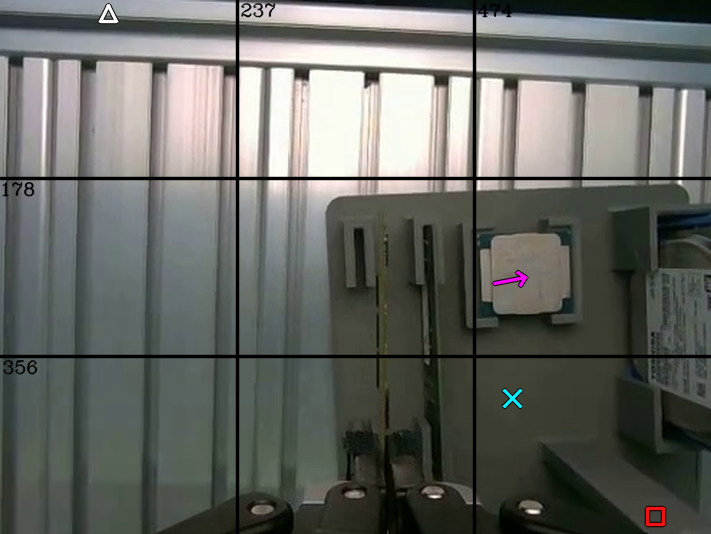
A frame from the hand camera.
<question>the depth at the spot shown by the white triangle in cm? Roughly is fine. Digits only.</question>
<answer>31</answer>
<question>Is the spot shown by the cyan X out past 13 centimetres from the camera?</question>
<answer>yes</answer>
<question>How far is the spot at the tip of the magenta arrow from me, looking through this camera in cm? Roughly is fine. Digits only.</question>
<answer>30</answer>
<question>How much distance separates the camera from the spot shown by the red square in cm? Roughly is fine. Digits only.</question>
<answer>22</answer>
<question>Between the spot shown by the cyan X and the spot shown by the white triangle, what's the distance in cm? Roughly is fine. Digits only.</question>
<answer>31</answer>
